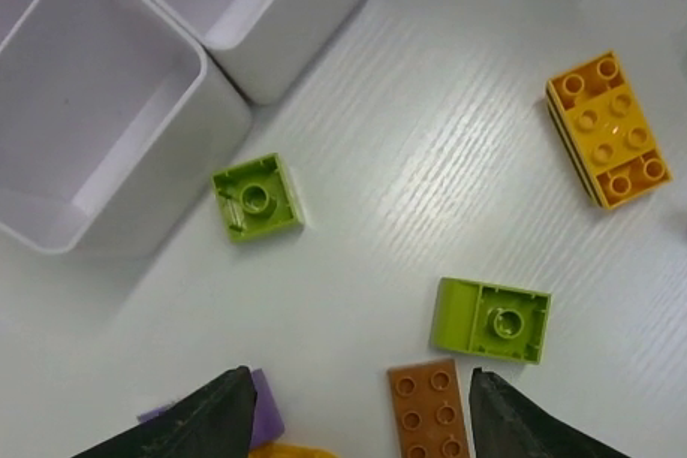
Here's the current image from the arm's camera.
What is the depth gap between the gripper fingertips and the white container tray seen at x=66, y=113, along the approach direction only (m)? 0.130 m
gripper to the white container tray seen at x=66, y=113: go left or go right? left
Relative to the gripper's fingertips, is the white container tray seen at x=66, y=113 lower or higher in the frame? higher
